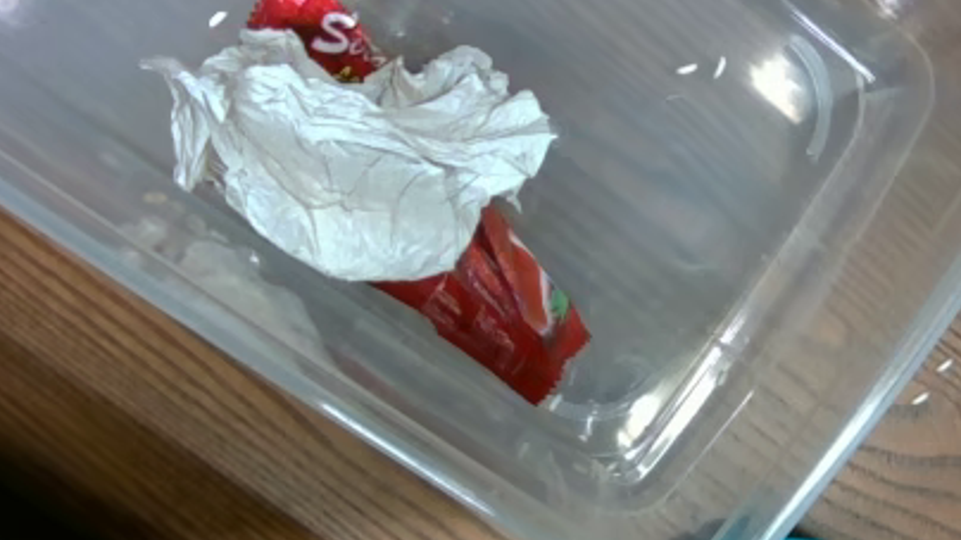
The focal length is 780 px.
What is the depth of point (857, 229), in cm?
26.7
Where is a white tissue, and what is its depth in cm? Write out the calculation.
Pixel: (365, 170)
Edges: (175, 143), (532, 175)
Span in pixels = sqrt((532 - 175)^2 + (175 - 143)^2) = 358 px
Actual span ≈ 9.4 cm
Distance from the camera = focal length * actual span / span in pixels = 780 * 9.4 / 358 = 20.5 cm
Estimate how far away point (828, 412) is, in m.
0.174
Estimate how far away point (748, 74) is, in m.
0.258
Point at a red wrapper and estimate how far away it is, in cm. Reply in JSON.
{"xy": [498, 308], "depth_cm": 22.7}
